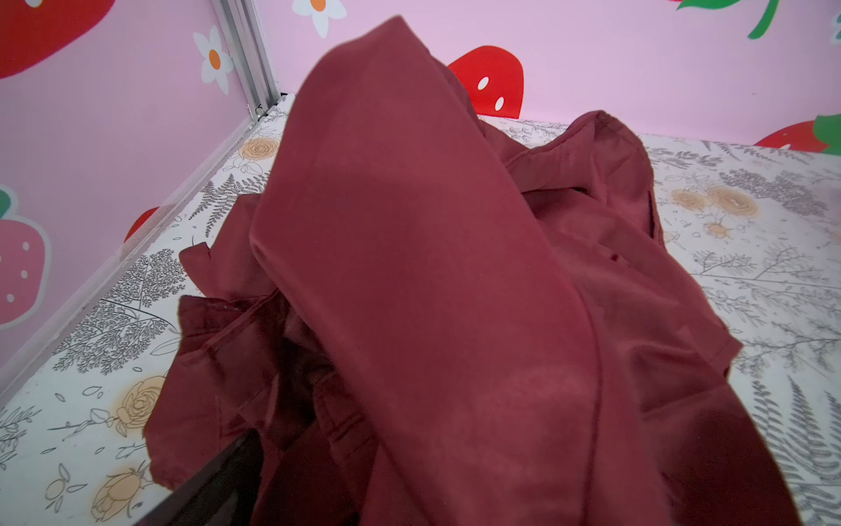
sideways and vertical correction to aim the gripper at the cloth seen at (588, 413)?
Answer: Right by 0.041 m, up by 0.031 m
